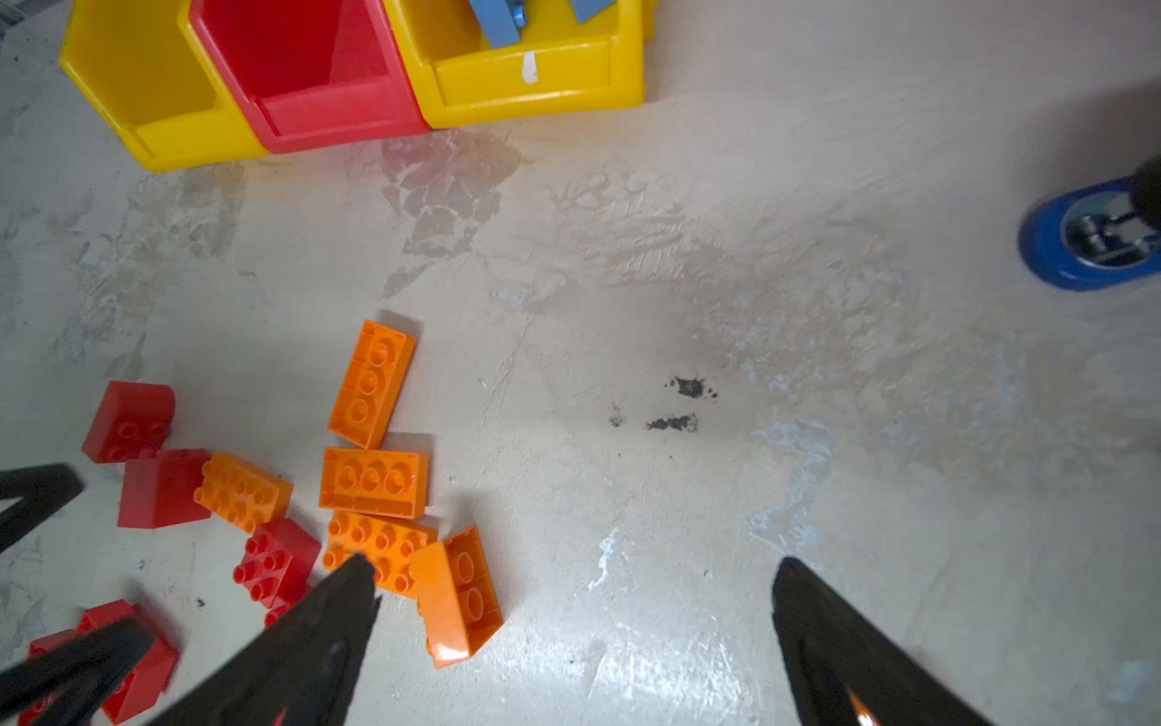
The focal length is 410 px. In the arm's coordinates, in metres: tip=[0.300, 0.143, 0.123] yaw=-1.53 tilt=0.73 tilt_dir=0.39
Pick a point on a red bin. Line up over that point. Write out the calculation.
Red bin: at (308, 62)
Where the gripper would land: (637, 517)
Gap right in the image ≈ -0.206 m
Gap up in the image ≈ 0.273 m
Image right, in the arm's axes = (cos(yaw), sin(yaw)) = (cos(-1.53), sin(-1.53)) = (0.041, -0.999)
Image up, in the arm's axes = (-sin(yaw), cos(yaw)) = (0.999, 0.041)
Move = gap right × image right + gap up × image up = -0.206 × (0.041, -0.999) + 0.273 × (0.999, 0.041) = (0.264, 0.217) m
Goal = tip + move = (0.300, 0.143) + (0.264, 0.217) = (0.564, 0.360) m
Distance to move = √(0.264² + 0.217²) = 0.342 m
Already lined up (within 0.02 m)? 0.342 ≥ 0.02, so no
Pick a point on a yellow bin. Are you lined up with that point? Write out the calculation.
Yellow bin: at (574, 66)
Where the gripper would land: (637, 517)
Gap right in the image ≈ -0.014 m
Gap up in the image ≈ 0.196 m
Image right, in the arm's axes = (cos(yaw), sin(yaw)) = (cos(-1.53), sin(-1.53)) = (0.041, -0.999)
Image up, in the arm's axes = (-sin(yaw), cos(yaw)) = (0.999, 0.041)
Move = gap right × image right + gap up × image up = -0.014 × (0.041, -0.999) + 0.196 × (0.999, 0.041) = (0.195, 0.022) m
Goal = tip + move = (0.300, 0.143) + (0.195, 0.022) = (0.495, 0.165) m
Distance to move = √(0.195² + 0.022²) = 0.196 m
Lined up (within 0.02 m)? 0.196 ≥ 0.02, so no
